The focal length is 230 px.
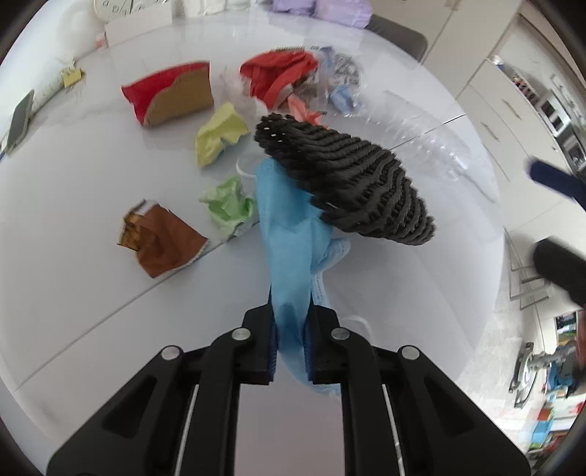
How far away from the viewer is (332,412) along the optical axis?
12.5 cm

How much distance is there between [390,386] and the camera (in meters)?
0.06

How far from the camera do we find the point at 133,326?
0.408 feet

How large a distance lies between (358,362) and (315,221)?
67 millimetres

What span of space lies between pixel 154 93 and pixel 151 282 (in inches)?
7.67

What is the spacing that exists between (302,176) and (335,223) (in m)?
0.03

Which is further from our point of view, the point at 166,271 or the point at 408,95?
the point at 408,95

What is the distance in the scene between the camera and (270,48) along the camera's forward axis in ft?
0.94

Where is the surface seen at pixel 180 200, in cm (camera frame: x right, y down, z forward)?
(-8.6, -3.1, 16.3)

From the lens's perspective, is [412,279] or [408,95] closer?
[412,279]

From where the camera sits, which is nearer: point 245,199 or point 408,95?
point 245,199

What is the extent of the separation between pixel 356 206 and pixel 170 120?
212mm

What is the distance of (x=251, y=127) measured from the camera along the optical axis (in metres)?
0.20

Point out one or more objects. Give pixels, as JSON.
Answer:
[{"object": "black mesh", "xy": [348, 179]}]

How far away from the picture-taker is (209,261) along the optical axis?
151mm

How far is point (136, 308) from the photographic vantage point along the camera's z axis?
0.13 m

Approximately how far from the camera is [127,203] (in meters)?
0.15

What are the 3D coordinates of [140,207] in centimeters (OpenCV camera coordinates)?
(-11.3, -2.4, 14.4)
